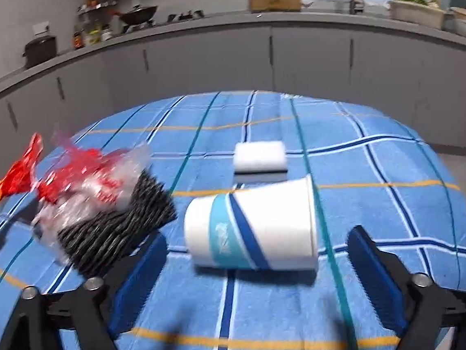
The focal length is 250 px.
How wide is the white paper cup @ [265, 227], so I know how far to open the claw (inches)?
2 inches.
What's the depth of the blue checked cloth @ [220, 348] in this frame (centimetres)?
12 centimetres.
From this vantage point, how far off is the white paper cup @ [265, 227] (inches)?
6 inches.
